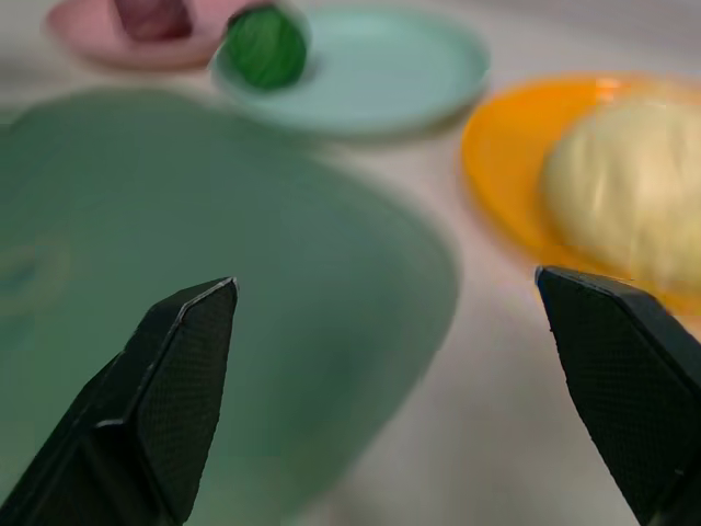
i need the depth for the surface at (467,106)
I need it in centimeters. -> 29.8cm.
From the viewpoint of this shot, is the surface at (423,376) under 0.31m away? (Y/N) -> Y
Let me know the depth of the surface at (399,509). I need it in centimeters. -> Roughly 13.3cm.
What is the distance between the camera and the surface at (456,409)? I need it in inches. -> It's 6.0in away.
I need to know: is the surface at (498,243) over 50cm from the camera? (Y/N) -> N
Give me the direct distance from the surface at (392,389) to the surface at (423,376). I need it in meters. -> I get 0.013m.
